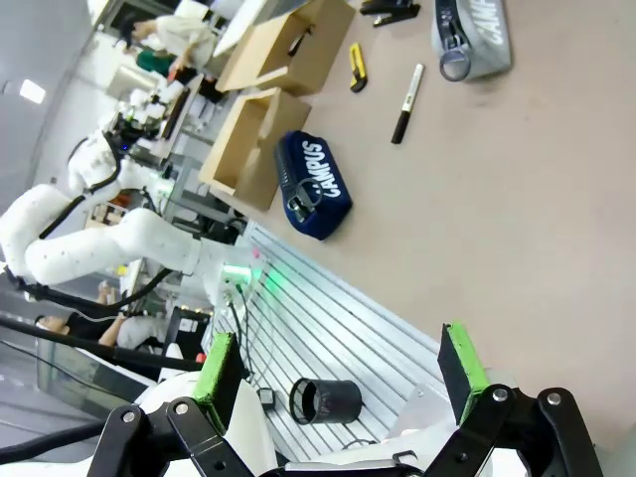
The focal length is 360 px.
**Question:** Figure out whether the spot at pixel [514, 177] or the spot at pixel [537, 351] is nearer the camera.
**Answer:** The spot at pixel [537, 351].

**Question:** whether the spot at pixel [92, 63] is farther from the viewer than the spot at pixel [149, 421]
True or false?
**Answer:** True.

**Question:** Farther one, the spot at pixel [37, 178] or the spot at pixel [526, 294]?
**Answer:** The spot at pixel [37, 178].

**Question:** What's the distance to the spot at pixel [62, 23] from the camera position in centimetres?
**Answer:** 295.2 centimetres.

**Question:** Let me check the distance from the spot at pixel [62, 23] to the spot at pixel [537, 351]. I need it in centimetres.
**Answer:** 507.2 centimetres.

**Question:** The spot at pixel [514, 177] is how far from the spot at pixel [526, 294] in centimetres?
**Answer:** 15.1 centimetres.

